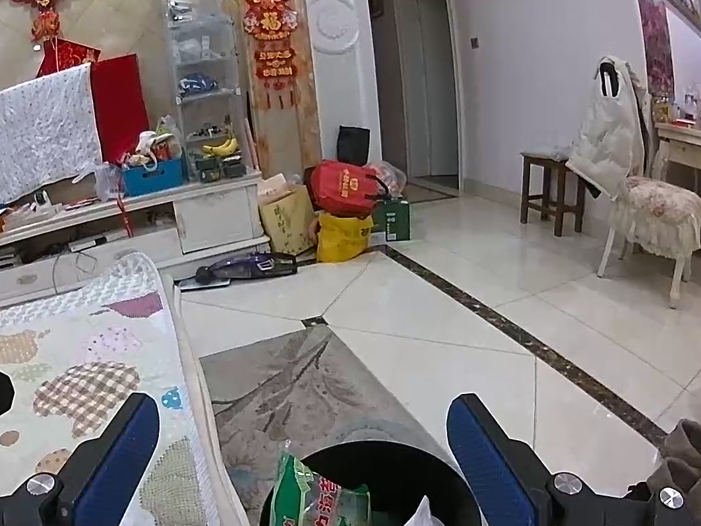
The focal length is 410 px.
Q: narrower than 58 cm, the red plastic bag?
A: yep
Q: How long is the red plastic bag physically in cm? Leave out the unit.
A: 37.5
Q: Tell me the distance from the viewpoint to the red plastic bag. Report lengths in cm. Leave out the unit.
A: 189.6
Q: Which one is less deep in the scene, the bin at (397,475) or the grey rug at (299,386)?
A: bin
